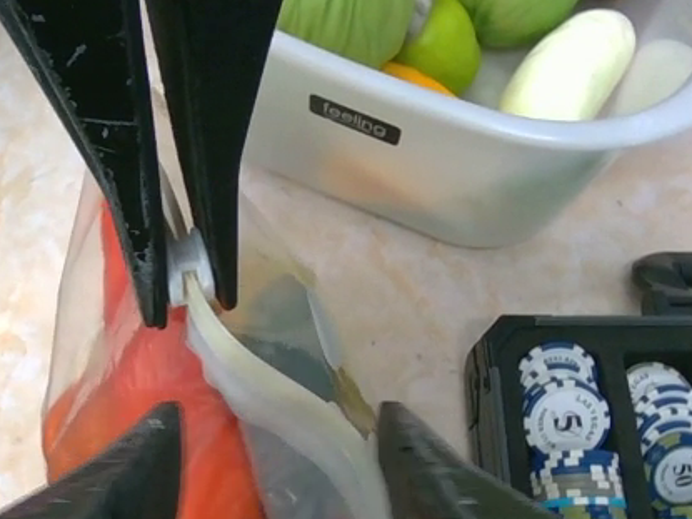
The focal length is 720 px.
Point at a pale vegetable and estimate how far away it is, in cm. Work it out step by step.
Location: (571, 70)
Edges: (536, 45), (610, 94)
Span in pixels = sqrt((610 - 536)**2 + (94 - 45)**2) = 89 px
Physical span ~ 5.1 cm
Distance = focal length * physical span / span in pixels = 720 * 5.1 / 89 = 41.3 cm
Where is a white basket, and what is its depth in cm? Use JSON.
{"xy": [482, 171], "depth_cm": 32.5}
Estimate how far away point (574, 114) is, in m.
0.395
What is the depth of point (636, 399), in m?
0.343
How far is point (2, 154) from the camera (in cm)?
43.9
